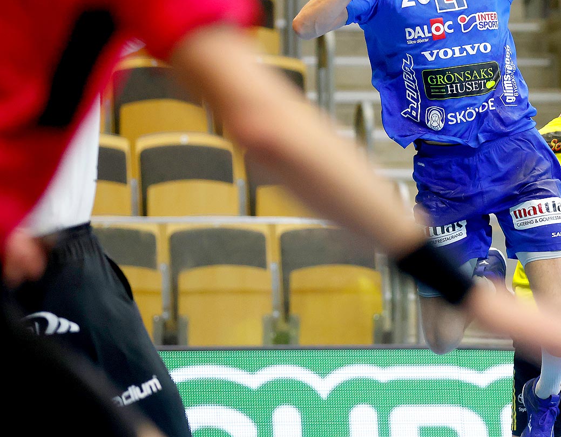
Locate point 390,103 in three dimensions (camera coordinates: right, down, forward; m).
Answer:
(0.42, -0.44, 9.05)

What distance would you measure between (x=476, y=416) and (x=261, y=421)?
3.11ft

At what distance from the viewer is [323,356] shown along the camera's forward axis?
34.2 ft

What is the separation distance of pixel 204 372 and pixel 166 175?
4.61m

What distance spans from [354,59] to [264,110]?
18009mm

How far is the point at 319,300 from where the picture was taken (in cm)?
1258

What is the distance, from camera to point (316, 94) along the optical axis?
1808 cm

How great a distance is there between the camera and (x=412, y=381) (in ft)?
34.1

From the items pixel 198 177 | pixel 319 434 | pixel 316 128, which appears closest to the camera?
pixel 316 128

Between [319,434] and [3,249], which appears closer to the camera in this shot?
[3,249]

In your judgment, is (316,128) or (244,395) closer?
(316,128)

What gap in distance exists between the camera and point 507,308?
8.34 feet

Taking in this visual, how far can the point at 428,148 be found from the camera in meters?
8.98

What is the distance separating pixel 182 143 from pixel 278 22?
19.3 ft

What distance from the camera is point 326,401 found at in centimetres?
1026

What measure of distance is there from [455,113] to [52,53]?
634 centimetres

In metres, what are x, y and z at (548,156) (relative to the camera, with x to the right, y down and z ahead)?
(0.98, -0.23, 8.71)

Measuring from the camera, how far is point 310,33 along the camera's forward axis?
8716mm

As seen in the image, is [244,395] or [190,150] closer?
[244,395]

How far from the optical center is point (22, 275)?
3.12 m

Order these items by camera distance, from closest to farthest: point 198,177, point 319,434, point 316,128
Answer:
point 316,128 < point 319,434 < point 198,177

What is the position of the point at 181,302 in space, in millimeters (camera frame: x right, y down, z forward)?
(-523, 441, 12539)

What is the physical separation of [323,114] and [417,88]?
21.0 feet
